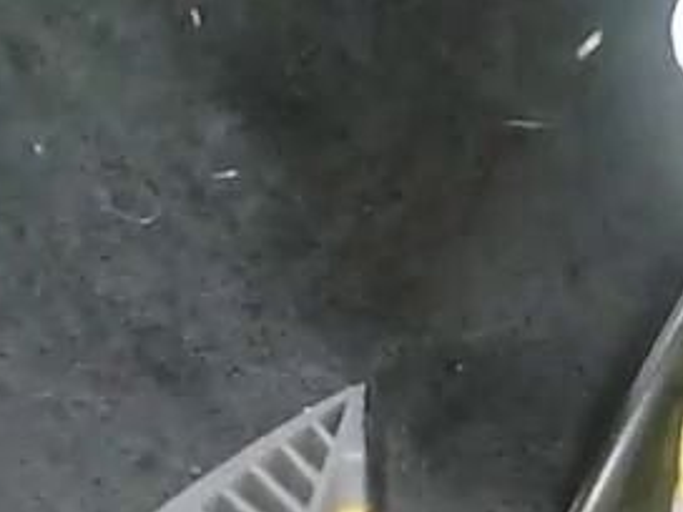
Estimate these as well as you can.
Question: Judge whether the point at (340, 234) lies more than 6cm away from the camera.
Answer: yes

Question: distance from camera to the point at (403, 294)? Tell me briefly.
Answer: Close to 12.5cm.

Question: camera to the point at (219, 405) distance pls
Tell me briefly.
Answer: 13.4cm from the camera.

Question: Work out how far the point at (129, 478) is from the camera's viewpoint. Tell me briefly.
Answer: About 13.9cm.

Question: Judge whether the point at (380, 327) lies more than 30cm away from the camera.
Answer: no

Question: What's the spatial distance between the point at (403, 294) and the point at (340, 234)? Tell me briefly.
Answer: approx 0.9cm

Question: What's the depth of the point at (134, 372) in this frame? Tell me briefly.
Answer: Around 13.4cm.

Question: What's the distance from my viewpoint to the point at (448, 458)? Answer in a sentence.
Answer: It's roughly 13.1cm from the lens.

